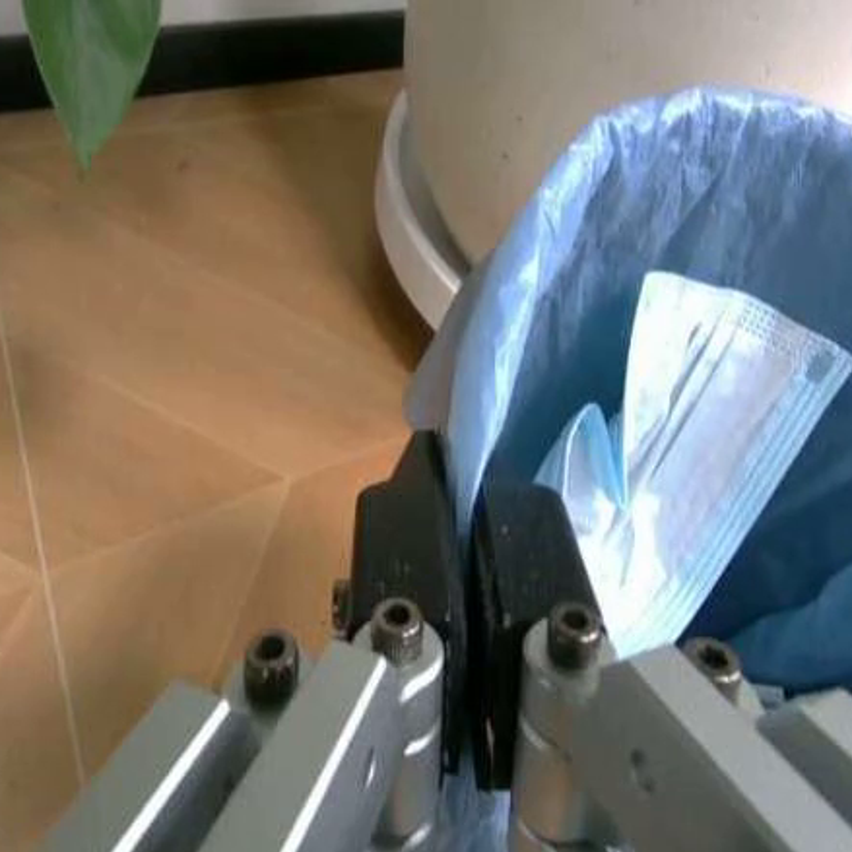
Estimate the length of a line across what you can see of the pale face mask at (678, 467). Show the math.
Real size ≈ 7.0 cm
Opposite edges: (585, 408), (756, 518)
Size in the image = √((756 - 585)² + (518 - 408)²) = 203 px
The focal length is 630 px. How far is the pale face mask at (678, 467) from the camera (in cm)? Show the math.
Depth = focal length · real size / size in the image = 630 · 7.0 / 203 = 21.7 cm
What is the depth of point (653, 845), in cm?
7.3
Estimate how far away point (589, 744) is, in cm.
8.2
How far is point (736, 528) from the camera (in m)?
0.218
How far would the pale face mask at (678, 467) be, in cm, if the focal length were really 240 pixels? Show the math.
Depth = focal length · real size / size in the image = 240 · 7.0 / 203 = 8.3 cm
